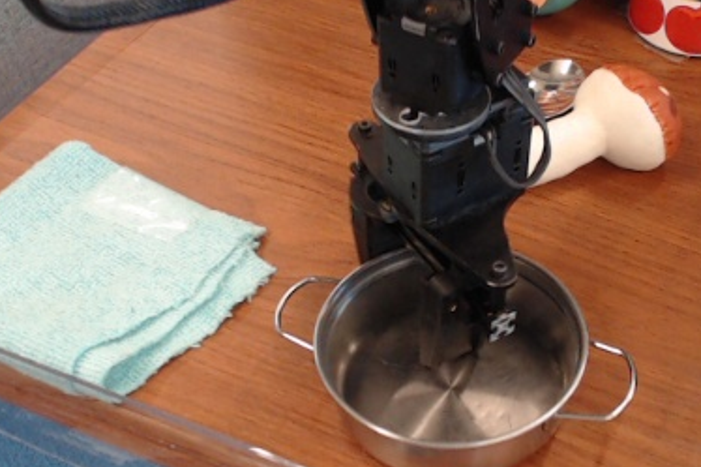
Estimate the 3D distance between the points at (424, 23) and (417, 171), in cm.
5.7
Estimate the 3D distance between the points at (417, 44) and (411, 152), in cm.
4.3
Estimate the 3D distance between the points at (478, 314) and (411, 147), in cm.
6.5
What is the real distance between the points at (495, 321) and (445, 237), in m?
0.035
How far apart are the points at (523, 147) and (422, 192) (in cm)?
4.2
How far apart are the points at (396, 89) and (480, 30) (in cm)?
4.2
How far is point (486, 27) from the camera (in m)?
0.350
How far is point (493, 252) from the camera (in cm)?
39.7
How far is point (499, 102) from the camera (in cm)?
38.7
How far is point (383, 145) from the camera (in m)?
0.436
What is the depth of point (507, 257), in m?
0.395
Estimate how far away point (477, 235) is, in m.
0.402
